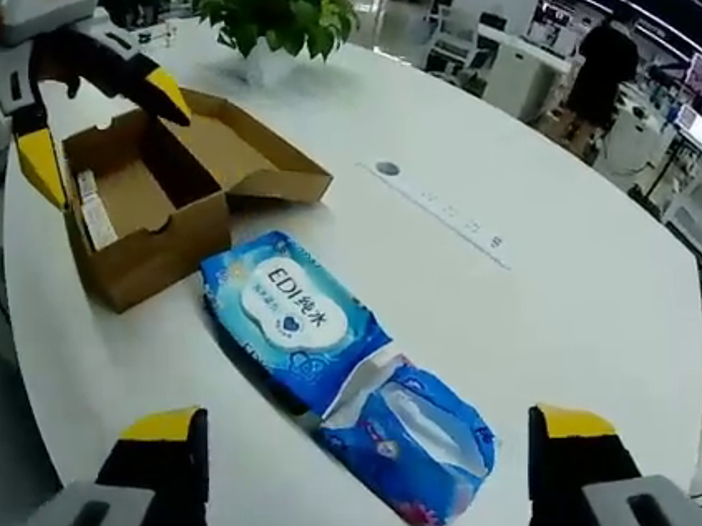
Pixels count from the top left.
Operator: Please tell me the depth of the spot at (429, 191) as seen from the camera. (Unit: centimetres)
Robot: 53.5 centimetres
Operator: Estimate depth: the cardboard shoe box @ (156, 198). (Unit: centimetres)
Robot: 43.4 centimetres
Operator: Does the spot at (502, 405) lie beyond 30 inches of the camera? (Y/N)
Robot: N
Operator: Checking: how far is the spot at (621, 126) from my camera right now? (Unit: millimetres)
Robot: 1941 millimetres
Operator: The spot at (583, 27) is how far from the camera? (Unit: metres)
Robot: 3.660 metres
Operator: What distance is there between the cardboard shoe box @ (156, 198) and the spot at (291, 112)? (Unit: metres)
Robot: 0.346 metres
